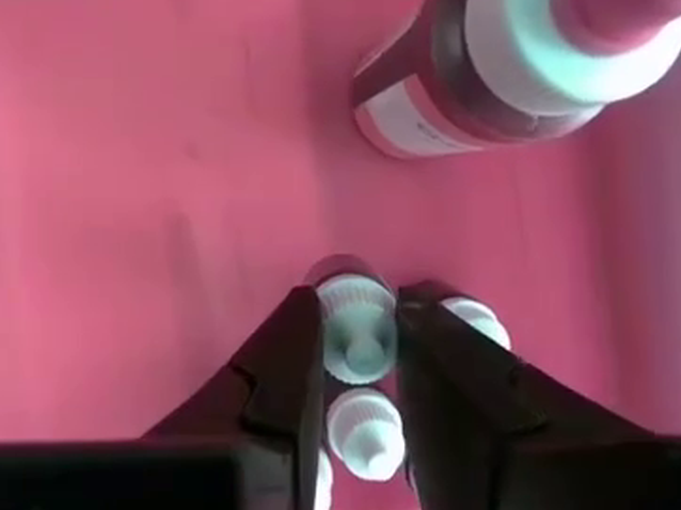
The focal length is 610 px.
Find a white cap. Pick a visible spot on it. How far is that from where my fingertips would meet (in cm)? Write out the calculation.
Where the fingertips would meet: pixel (361, 311), depth ≈ 10.9 cm
White cap: pixel (358, 300), depth ≈ 11.2 cm
Ahead = object depth - fingertip depth = 11.2 - 10.9 = 0.3 cm
Right of the fingertips ≈ 0.0 cm
Down from the fingertips ≈ -0.1 cm
Total distance = √(ahead² + right² + down²) = √(0.3² + 0.0² + (-0.1)²) = 0.3 cm
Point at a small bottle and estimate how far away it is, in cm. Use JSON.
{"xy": [542, 36], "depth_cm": 8.1}
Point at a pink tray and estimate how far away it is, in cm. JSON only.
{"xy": [36, 166], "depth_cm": 16.9}
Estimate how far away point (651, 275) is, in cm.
17.6
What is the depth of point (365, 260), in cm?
18.1
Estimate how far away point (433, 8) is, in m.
0.102
